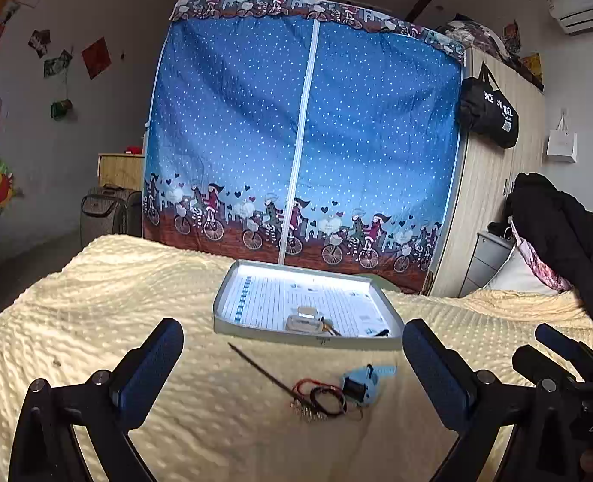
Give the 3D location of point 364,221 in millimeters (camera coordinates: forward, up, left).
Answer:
(1143, 88, -299)

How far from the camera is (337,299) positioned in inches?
23.26

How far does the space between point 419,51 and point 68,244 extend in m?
2.853

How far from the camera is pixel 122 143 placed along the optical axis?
7.495 feet

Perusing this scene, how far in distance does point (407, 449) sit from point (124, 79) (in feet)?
10.637

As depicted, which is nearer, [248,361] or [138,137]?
[248,361]

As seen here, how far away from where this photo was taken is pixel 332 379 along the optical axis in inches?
14.07

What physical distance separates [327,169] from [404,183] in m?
0.356

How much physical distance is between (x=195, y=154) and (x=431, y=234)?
1204mm

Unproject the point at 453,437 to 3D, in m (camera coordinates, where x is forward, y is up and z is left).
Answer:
(0.235, -0.263, -0.214)

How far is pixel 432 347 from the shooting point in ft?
0.264

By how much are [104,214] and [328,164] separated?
1150 millimetres

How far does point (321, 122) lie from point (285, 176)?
28.4 centimetres

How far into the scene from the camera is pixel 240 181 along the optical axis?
1.122 m

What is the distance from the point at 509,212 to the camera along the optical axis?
1.092 metres

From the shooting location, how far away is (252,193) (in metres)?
1.132

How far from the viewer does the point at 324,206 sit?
1.132 metres

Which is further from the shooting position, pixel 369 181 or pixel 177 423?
pixel 369 181

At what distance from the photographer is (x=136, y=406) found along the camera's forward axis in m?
0.059

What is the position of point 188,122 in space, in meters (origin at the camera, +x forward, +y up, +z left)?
(1.079, 0.556, 0.504)

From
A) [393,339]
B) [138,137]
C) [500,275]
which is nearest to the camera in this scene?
[393,339]

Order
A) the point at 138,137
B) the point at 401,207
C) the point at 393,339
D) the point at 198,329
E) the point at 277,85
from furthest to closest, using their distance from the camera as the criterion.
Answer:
the point at 138,137, the point at 401,207, the point at 277,85, the point at 393,339, the point at 198,329

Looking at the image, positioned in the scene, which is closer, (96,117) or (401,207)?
(401,207)
